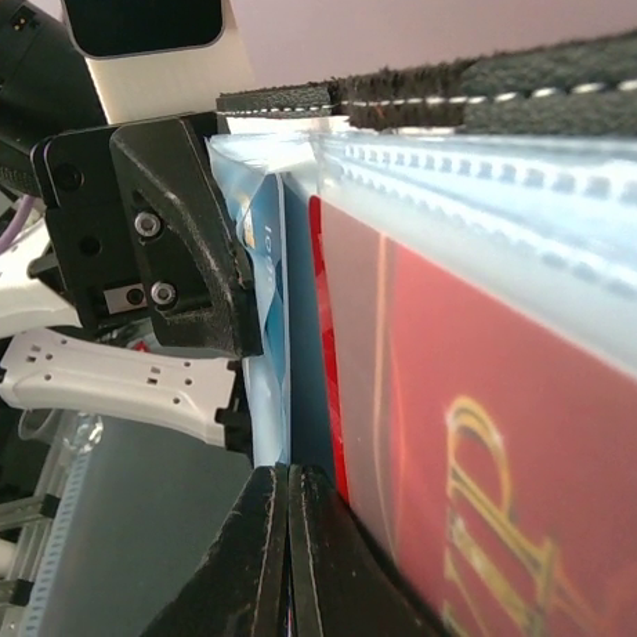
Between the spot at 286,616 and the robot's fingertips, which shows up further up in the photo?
The robot's fingertips.
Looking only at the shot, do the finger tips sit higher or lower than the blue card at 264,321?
Lower.
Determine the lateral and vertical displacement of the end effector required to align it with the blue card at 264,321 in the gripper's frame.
Left: 0.005 m, up: 0.025 m.
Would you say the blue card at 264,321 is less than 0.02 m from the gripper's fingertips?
No.
